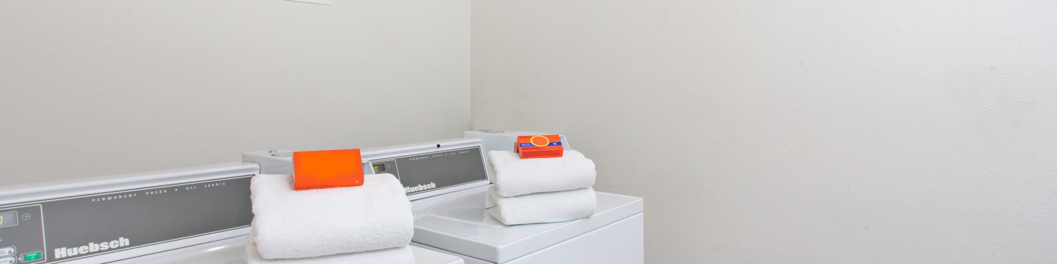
How much length does the orange box seen at (x=326, y=169) have?
a. 0.13 m b. 0.04 m c. 0.09 m d. 0.06 m
a
What's the real length of the stack of folded towels seen at (x=541, y=188), longest dimension?
a. 1.01 m b. 0.49 m c. 0.24 m
c
What's the depth of the black control panel seen at (x=434, y=169) in this frame?
a. 2.90 m b. 4.27 m c. 6.28 m d. 1.97 m
d
How far from the orange box seen at (x=326, y=169) is the black control panel seen at (x=434, y=169)?
a. 0.65 m b. 0.34 m
a
